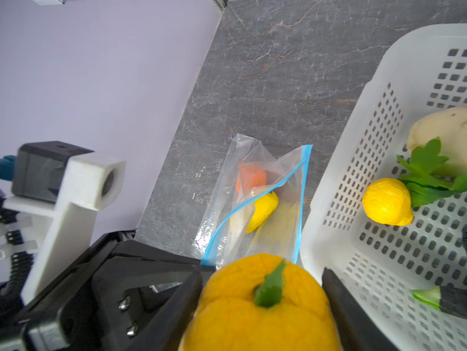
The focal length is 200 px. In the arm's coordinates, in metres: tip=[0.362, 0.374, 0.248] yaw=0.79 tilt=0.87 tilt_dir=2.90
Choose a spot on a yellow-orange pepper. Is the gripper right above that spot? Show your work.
Yellow-orange pepper: at (251, 319)
Going straight down, the gripper lands at: (258, 281)
Error right in the image: about 0.013 m, ignoring height (the point only appears left of the landing spot because of the viewpoint)
Error up in the image: about -0.002 m
Image right, in the arm's axes = (cos(yaw), sin(yaw)) = (cos(0.79), sin(0.79)) = (0.704, 0.710)
Image up, in the arm's axes = (-sin(yaw), cos(yaw)) = (-0.710, 0.704)
Move = error right * image right + error up * image up = 0.013 * (0.704, 0.710) + (-0.002) * (-0.710, 0.704) = (0.011, 0.008) m
Target = tip + move = (0.362, 0.374) + (0.011, 0.008) = (0.373, 0.382) m
Distance to move = sqrt(0.011^2 + 0.008^2) = 0.014 m
Lined up (within 0.02 m)? 0.014 < 0.02, so yes
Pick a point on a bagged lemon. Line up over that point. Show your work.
Bagged lemon: at (262, 209)
Going straight down, the gripper lands at: (258, 281)
Error right in the image: about -0.103 m, ignoring height (the point only appears right of the landing spot because of the viewpoint)
Error up in the image: about 0.044 m
Image right, in the arm's axes = (cos(yaw), sin(yaw)) = (cos(0.79), sin(0.79)) = (0.704, 0.710)
Image up, in the arm's axes = (-sin(yaw), cos(yaw)) = (-0.710, 0.704)
Move = error right * image right + error up * image up = -0.103 * (0.704, 0.710) + 0.044 * (-0.710, 0.704) = (-0.104, -0.042) m
Target = tip + move = (0.362, 0.374) + (-0.104, -0.042) = (0.258, 0.332) m
Distance to move = sqrt((-0.104)^2 + (-0.042)^2) = 0.112 m
Lined up to begin with (within 0.02 m)? 0.112 >= 0.02, so no
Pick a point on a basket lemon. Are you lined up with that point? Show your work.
Basket lemon: at (387, 202)
Going straight down, the gripper lands at: (258, 281)
Error right in the image: about 0.061 m
Error up in the image: about 0.046 m
Image right, in the arm's axes = (cos(yaw), sin(yaw)) = (cos(0.79), sin(0.79)) = (0.704, 0.710)
Image up, in the arm's axes = (-sin(yaw), cos(yaw)) = (-0.710, 0.704)
Move = error right * image right + error up * image up = 0.061 * (0.704, 0.710) + 0.046 * (-0.710, 0.704) = (0.010, 0.076) m
Target = tip + move = (0.362, 0.374) + (0.010, 0.076) = (0.372, 0.450) m
Distance to move = sqrt(0.010^2 + 0.076^2) = 0.077 m
Lined up (within 0.02 m)? 0.077 >= 0.02, so no
